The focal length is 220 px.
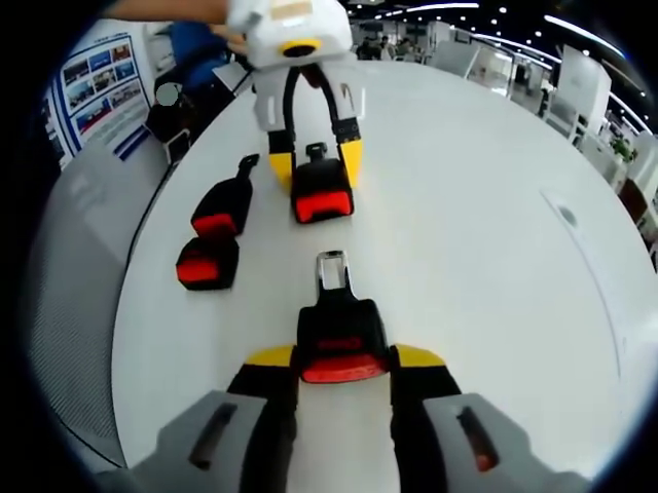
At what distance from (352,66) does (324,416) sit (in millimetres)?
261

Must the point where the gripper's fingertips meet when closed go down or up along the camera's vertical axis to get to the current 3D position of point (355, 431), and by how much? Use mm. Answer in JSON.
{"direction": "down", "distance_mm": 46}

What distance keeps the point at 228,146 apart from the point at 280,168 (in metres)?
0.230

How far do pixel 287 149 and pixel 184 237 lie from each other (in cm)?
15.1

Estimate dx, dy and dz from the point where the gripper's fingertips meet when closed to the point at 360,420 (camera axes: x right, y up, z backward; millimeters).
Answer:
(10, -39, 26)

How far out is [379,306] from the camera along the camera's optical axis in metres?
0.142

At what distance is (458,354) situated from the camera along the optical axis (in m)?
0.114

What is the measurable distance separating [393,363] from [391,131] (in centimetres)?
31.0

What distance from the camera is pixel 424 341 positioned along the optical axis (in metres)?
0.124

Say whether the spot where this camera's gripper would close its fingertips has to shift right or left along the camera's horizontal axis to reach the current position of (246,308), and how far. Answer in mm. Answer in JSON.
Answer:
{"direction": "left", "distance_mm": 72}

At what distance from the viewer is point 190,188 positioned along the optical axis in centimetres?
26.2

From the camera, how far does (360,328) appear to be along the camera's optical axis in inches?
4.47

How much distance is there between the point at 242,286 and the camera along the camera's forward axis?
160 millimetres

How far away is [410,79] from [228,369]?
2.988ft

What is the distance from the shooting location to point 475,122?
1.056 ft

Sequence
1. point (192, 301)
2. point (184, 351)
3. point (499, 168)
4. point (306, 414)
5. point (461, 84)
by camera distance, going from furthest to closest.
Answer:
point (461, 84), point (499, 168), point (192, 301), point (184, 351), point (306, 414)

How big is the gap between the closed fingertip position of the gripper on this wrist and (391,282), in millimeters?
58

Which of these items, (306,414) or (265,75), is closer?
(306,414)

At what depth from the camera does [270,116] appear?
158 mm

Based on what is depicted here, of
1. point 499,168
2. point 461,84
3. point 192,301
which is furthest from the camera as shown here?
point 461,84

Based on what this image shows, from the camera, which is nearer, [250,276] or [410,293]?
[410,293]

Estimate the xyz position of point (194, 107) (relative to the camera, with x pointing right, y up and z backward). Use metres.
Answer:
(-0.792, 0.804, -0.813)

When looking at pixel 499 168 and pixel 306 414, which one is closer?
pixel 306 414

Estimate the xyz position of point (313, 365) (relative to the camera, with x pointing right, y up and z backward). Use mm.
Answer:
(-12, -59, -100)

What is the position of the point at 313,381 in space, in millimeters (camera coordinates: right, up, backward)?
(-13, -70, -101)

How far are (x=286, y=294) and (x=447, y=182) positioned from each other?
7.90 inches

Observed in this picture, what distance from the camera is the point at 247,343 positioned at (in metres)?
0.133
